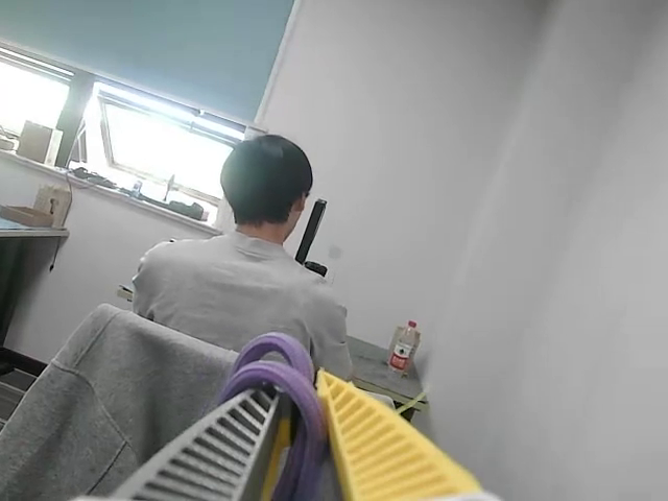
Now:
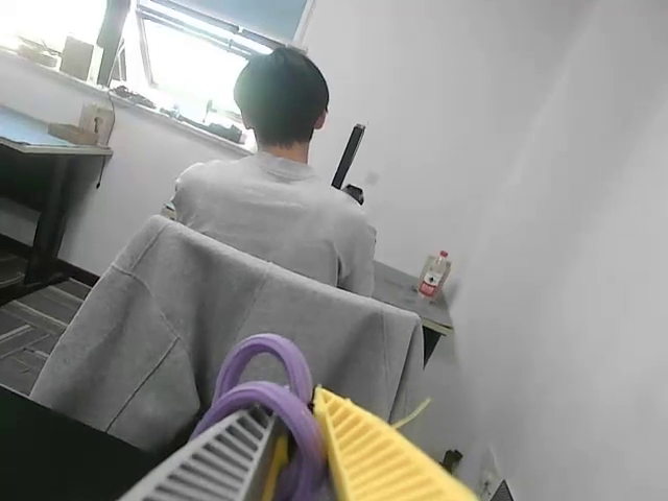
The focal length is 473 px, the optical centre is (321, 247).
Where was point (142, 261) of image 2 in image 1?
[87, 356]
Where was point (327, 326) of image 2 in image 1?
hidden
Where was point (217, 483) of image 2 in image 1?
on the gripper
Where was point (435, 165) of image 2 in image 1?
[397, 236]
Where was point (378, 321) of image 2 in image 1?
hidden
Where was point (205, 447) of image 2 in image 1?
on the gripper
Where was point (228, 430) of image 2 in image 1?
on the gripper
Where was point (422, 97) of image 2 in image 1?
[380, 172]
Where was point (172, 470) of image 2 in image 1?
on the gripper
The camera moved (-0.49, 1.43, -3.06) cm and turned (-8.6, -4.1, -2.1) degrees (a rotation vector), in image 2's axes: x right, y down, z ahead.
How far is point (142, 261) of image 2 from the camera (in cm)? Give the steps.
Same point in image 1: (87, 356)
Lens distortion: small
With the camera's turn undone = (87, 356) rotated by (8.6, 4.1, 2.1) degrees = (130, 273)
Shift in x = 130 - 142 = -12 px
Pixels from centre = 130 - 321 = -191 px
Depth = (focal length · move right - pixels from centre · move ahead) / shift = (473 · (-0.49) - (-191) · (-3.06)) / (-12) = (-231.77 - 584.46) / (-12) = -816.23 / (-12) = 68.0 cm
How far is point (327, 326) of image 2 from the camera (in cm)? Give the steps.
Same point in image 1: hidden, so can't triangulate
Depth ≈ 67.6 cm
